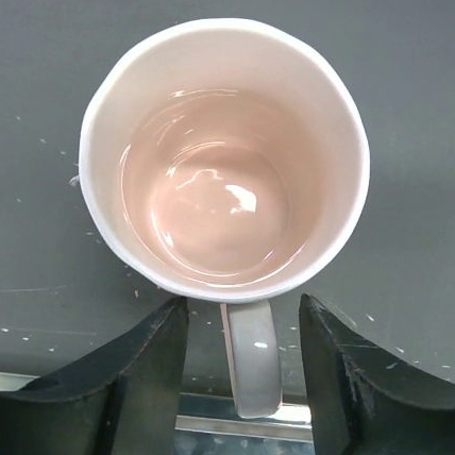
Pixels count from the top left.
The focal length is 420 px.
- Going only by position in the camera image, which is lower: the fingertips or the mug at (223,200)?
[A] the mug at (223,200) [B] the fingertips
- [B] the fingertips
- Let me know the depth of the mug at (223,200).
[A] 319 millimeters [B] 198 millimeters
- [B] 198 millimeters
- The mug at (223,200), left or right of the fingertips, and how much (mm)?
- 9 millimeters to the left
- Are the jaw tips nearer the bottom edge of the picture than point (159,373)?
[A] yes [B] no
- [B] no
